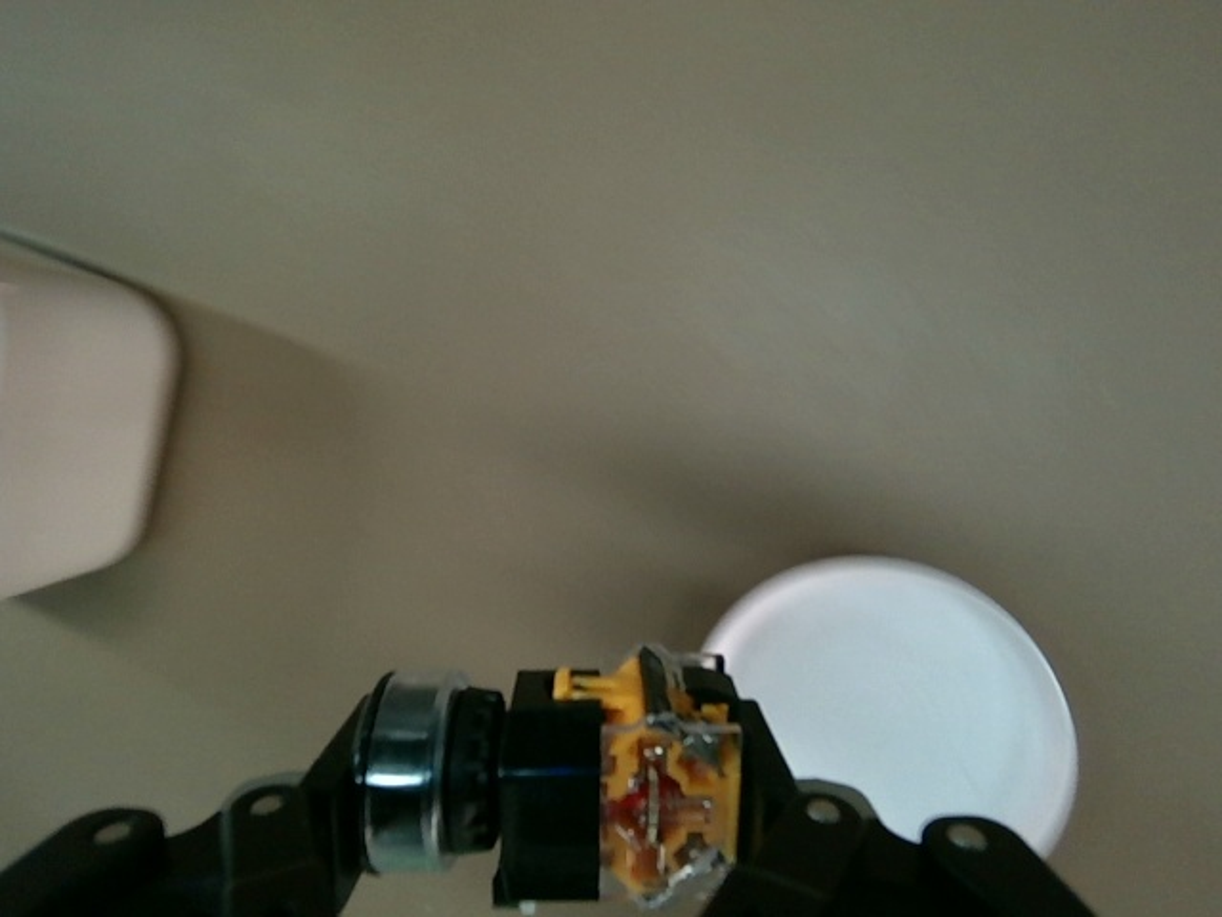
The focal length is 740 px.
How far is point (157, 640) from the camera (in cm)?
50.8
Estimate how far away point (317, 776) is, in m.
0.122
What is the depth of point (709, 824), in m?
0.121
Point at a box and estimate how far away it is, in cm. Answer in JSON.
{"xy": [67, 440], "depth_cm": 41.9}
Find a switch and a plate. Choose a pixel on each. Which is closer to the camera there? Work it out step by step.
Switch: at (590, 793), depth ≈ 11.7 cm
Plate: at (898, 698), depth ≈ 37.6 cm
Comparison: 11.7 < 37.6
Closer to the camera: switch
